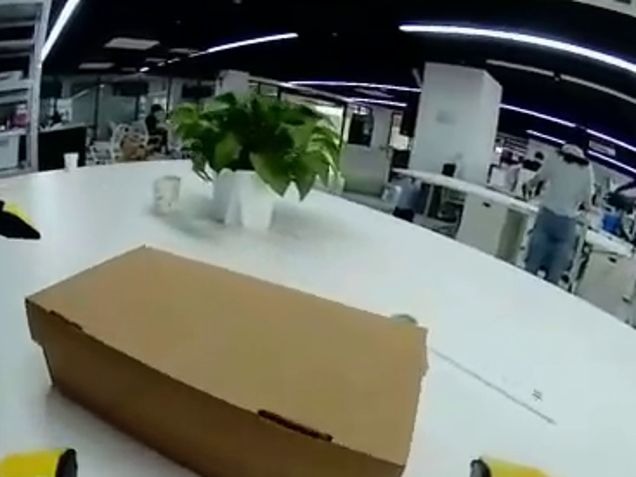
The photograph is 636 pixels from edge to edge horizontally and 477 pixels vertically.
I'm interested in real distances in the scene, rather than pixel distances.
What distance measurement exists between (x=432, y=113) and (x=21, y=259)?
5.677m

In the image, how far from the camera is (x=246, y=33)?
5.068 metres

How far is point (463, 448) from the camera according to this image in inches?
10.70

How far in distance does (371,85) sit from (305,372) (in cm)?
631.0

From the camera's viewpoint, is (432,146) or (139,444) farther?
(432,146)

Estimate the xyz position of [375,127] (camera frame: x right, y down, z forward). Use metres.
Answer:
(0.988, -1.879, 5.938)

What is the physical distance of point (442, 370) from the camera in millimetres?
391

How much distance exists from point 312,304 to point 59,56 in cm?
716.3

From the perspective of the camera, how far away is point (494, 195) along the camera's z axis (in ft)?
10.340

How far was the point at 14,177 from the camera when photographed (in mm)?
1126

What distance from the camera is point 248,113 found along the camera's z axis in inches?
27.28

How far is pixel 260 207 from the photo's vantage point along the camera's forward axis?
2.609 ft

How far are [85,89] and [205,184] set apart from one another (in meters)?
6.059

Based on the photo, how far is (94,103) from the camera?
5.370 meters

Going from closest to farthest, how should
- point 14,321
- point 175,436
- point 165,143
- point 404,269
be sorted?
point 175,436, point 14,321, point 404,269, point 165,143

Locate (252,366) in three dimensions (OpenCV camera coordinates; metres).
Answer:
(-0.039, 0.077, 0.206)

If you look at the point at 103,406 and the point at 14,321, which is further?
the point at 14,321
